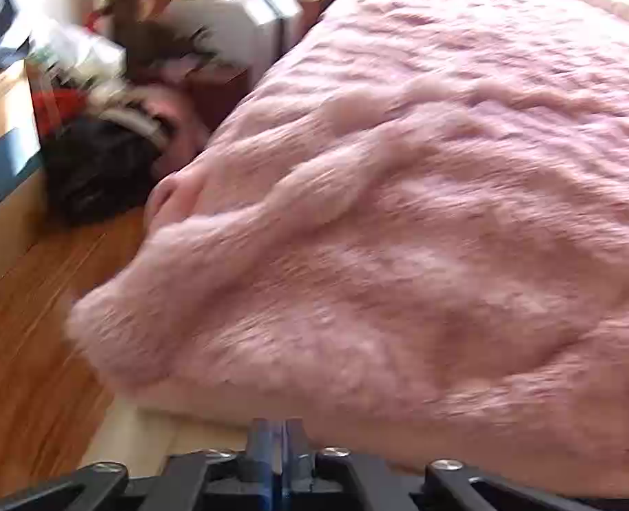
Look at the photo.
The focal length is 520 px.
<question>At which pixel can you see the fluffy pink fleece blanket, and how far away, in millimeters?</question>
<answer>(488,206), 316 mm</answer>
<question>What is the distance between the point at (439,96) and the point at (455,173), measured point to point?</question>
<answer>about 121 mm</answer>
